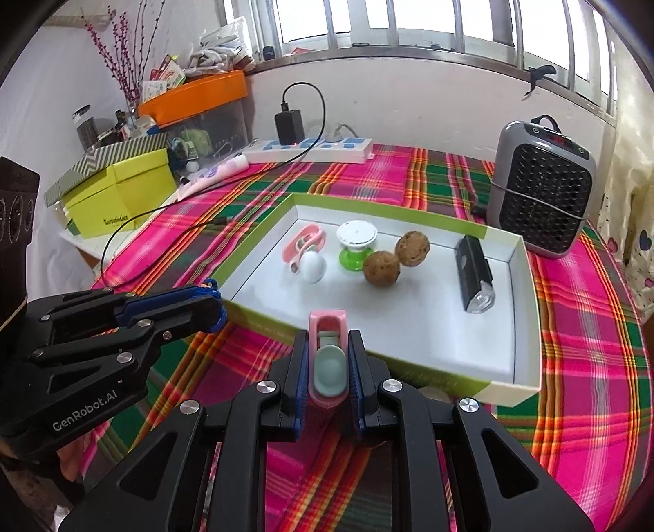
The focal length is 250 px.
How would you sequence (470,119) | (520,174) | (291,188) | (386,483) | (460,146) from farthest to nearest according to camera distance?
(460,146) > (470,119) > (291,188) > (520,174) > (386,483)

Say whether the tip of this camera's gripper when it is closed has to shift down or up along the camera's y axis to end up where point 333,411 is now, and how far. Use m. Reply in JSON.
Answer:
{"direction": "down", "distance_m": 0.049}

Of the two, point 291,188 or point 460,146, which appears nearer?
point 291,188

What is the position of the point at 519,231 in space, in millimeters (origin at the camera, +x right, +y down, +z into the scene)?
(197, -43, 196)

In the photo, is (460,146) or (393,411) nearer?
(393,411)

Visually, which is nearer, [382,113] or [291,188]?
[291,188]

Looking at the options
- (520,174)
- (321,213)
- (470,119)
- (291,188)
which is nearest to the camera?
(520,174)

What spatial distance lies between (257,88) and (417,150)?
43.4 centimetres

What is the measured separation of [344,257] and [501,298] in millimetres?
146

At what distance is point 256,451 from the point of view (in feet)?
0.171

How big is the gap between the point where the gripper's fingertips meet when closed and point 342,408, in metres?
0.049

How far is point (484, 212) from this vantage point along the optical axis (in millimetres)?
257

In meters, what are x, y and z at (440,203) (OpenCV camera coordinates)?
(0.146, -0.089, 0.285)

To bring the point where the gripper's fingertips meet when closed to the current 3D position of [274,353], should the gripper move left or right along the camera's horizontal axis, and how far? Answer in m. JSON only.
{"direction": "left", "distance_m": 0.037}

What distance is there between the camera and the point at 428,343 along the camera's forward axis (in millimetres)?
163

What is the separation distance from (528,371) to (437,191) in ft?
0.865

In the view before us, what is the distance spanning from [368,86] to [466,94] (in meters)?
0.213

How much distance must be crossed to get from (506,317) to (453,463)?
0.509 ft

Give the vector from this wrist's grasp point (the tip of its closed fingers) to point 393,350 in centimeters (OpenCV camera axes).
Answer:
(4.6, 1.6, 3.5)

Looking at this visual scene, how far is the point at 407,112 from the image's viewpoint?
1.447 ft

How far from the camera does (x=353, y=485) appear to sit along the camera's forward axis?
10.6 centimetres

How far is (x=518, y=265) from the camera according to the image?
173mm

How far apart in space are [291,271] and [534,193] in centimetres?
24.7

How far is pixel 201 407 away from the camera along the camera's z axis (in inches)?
2.57

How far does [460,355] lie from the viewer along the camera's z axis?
0.152 m

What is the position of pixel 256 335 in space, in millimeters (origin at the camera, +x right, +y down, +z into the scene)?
(-52, 47, 185)

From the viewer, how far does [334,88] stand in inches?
18.00
